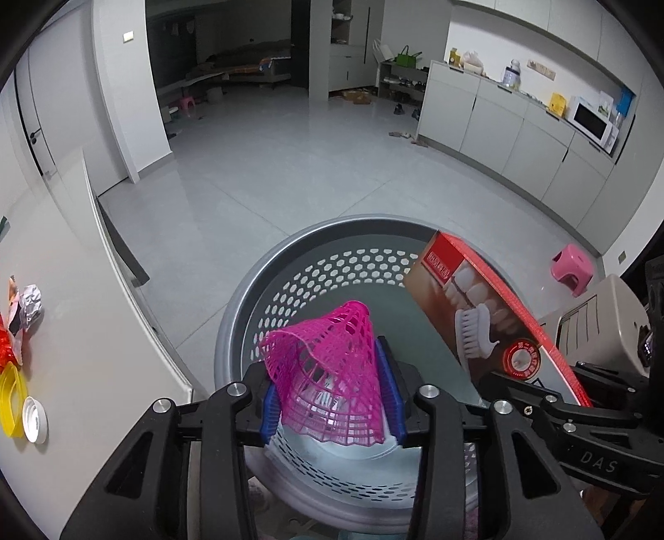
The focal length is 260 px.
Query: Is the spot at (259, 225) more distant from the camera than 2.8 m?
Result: No
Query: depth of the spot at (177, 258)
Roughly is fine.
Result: About 1.1 m from the camera.
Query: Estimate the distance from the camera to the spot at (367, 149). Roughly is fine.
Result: It's 1.9 m away.
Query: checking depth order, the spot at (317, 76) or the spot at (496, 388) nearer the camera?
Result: It's the spot at (496, 388).
